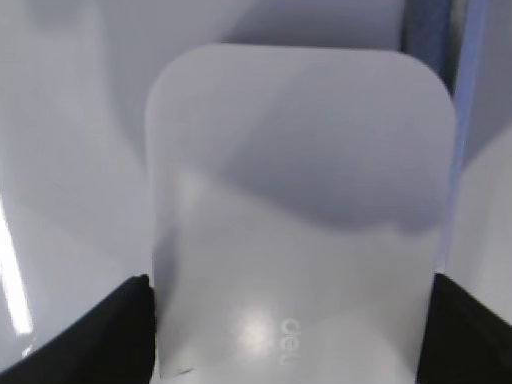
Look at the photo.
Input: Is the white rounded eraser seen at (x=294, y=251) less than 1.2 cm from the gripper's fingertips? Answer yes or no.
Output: no
